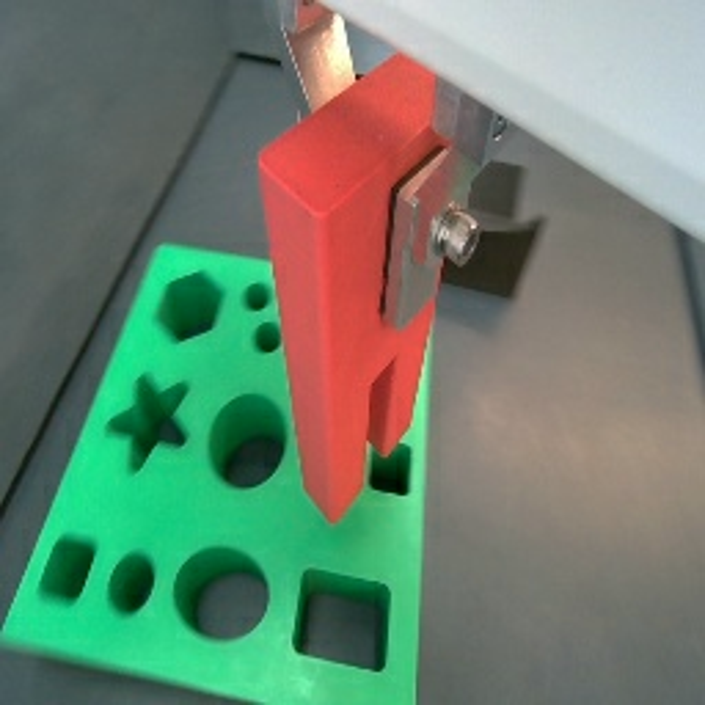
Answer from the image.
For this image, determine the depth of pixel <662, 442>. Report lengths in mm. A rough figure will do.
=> Approximately 344 mm.
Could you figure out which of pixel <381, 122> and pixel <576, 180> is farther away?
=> Pixel <576, 180>.
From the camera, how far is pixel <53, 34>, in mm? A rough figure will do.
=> Approximately 319 mm.
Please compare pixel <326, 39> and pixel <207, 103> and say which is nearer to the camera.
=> Pixel <326, 39>.
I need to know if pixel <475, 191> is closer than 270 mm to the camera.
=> No.
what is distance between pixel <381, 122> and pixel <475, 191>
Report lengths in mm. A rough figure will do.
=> Approximately 348 mm.
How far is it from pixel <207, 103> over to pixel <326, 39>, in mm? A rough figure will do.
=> Approximately 449 mm.
